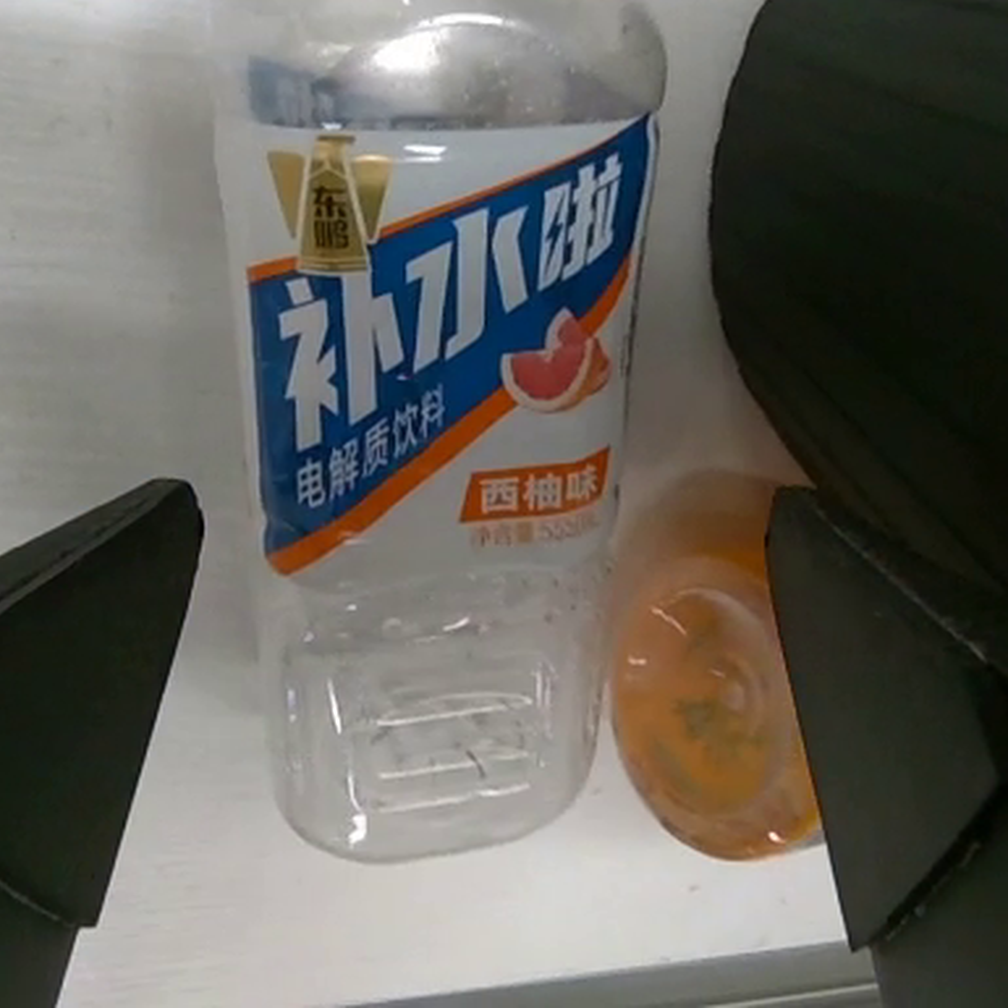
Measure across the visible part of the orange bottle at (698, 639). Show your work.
Physical span ≈ 8.2 cm
Edge pixels: (677, 484), (728, 857)
Apparent span = √((728 - 677)² + (857 - 484)²) = 376 px
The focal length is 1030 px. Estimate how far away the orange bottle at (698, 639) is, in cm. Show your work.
Distance = focal length · physical span / apparent span = 1030 · 8.2 / 376 = 22.5 cm
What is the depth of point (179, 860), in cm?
26.1
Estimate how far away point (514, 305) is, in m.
0.142
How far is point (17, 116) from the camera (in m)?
0.173
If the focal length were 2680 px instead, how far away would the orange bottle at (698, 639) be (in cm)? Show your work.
Distance = focal length · physical span / apparent span = 2680 · 8.2 / 376 = 58.4 cm
